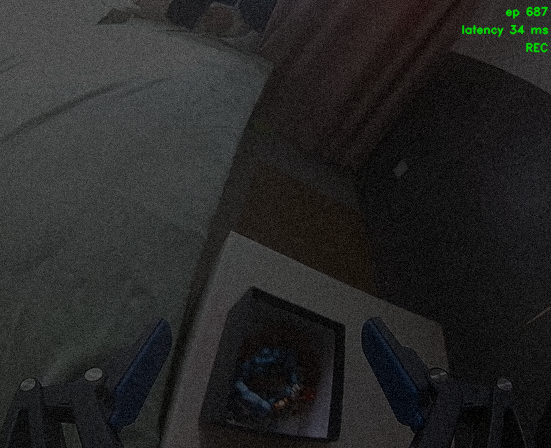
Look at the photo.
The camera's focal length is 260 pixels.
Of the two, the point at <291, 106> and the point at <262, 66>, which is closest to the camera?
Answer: Closer: the point at <262, 66>
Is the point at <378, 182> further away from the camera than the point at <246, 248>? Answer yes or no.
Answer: yes
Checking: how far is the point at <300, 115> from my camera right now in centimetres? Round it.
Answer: That's 143 cm.
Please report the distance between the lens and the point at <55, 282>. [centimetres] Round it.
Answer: That's 17 cm.
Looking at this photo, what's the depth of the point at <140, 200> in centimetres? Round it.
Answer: The point at <140, 200> sits about 28 cm away.
